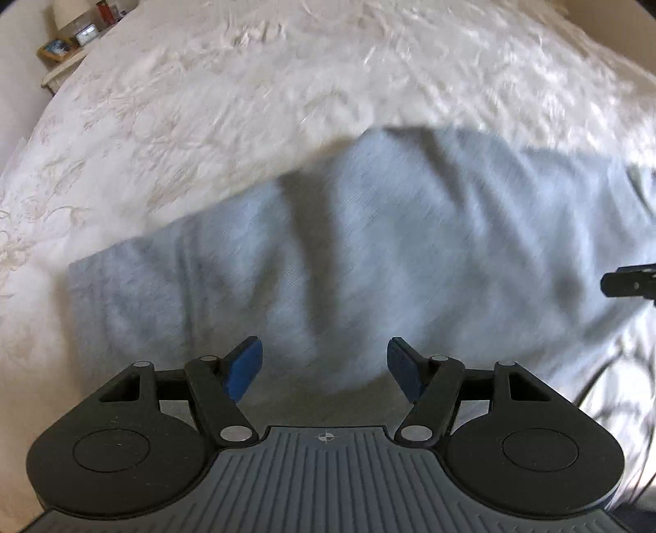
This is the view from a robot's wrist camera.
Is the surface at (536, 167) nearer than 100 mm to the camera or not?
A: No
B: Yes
A: No
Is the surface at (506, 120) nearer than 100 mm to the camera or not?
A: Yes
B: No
B: No
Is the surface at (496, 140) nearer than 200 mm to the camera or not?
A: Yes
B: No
B: No
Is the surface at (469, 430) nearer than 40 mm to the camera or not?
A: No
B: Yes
A: No
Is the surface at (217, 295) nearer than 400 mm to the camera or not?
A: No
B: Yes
B: Yes
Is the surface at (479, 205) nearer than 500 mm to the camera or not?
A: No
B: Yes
B: Yes
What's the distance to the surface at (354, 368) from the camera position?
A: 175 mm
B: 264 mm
A: 175 mm
